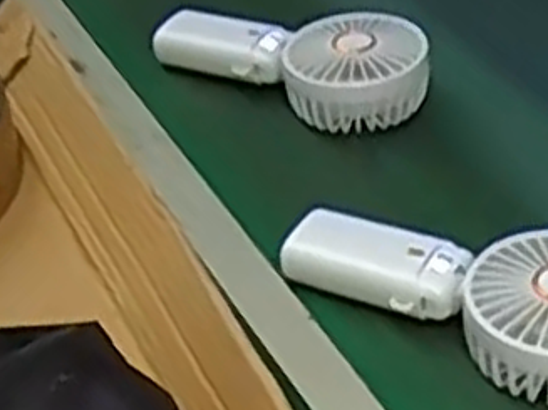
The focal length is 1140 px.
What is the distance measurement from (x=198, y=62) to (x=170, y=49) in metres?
0.024

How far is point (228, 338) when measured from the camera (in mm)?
501

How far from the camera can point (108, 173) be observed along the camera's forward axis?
61.9cm

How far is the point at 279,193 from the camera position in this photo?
707mm

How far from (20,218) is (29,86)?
0.104 meters

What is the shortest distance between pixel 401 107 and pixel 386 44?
0.039 metres

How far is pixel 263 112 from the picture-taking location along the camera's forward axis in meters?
0.745

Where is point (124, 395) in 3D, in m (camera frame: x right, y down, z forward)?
(-0.060, 0.077, 0.453)

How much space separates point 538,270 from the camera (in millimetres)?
539

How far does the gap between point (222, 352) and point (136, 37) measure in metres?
0.370

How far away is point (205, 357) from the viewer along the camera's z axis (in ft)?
1.680

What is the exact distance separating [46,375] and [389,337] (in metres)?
0.185

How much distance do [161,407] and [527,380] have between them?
172 millimetres

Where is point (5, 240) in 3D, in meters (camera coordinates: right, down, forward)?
(-0.146, 0.019, 0.615)

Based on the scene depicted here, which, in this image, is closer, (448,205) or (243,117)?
(448,205)

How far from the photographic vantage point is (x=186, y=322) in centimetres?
52.9

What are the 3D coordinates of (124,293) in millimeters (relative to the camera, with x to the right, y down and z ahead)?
(-76, 45, 575)

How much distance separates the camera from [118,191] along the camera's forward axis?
605 mm

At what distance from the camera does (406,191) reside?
27.16 inches
